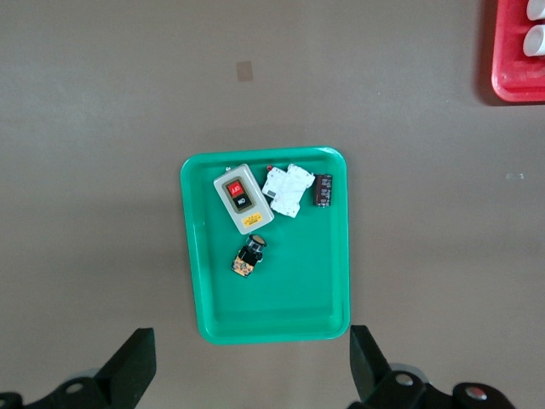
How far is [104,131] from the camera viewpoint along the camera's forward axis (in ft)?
1.773

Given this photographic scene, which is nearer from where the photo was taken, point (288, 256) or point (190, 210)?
point (190, 210)

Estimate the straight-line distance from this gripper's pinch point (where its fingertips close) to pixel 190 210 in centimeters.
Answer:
39.9

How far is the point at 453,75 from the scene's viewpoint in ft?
1.706

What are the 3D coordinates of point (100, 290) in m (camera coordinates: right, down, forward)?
(-0.316, 0.150, 0.595)

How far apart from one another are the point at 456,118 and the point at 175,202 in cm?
48.4

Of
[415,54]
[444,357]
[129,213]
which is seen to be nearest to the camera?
[415,54]

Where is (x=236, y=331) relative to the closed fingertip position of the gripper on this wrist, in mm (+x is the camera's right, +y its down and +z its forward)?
(-60, 159, 429)

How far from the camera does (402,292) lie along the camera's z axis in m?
0.591

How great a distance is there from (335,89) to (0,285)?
684 mm

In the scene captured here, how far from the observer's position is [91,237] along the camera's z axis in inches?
22.66

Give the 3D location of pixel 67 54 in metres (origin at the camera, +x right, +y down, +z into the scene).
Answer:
(-0.328, -0.244, 0.517)

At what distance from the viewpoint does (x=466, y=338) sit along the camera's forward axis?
609 millimetres

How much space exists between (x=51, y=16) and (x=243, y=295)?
1.783 ft

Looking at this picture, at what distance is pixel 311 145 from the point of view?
1.778 feet

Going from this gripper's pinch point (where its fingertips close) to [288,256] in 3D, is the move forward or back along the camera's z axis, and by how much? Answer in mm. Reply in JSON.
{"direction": "forward", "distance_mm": 413}

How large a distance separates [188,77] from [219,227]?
249 millimetres

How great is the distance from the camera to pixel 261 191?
51.5 centimetres

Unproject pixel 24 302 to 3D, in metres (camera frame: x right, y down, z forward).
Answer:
(-0.461, 0.174, 0.601)

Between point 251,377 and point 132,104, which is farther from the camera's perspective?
point 251,377

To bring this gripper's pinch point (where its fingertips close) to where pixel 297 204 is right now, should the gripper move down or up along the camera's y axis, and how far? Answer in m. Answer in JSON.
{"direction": "up", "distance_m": 0.067}

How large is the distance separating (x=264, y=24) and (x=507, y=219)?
0.519m

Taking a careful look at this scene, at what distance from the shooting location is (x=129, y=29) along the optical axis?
0.510 metres

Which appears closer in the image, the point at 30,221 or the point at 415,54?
the point at 415,54

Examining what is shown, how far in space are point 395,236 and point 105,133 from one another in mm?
519

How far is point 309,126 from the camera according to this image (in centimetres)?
53.6

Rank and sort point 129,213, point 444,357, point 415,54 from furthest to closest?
point 444,357
point 129,213
point 415,54
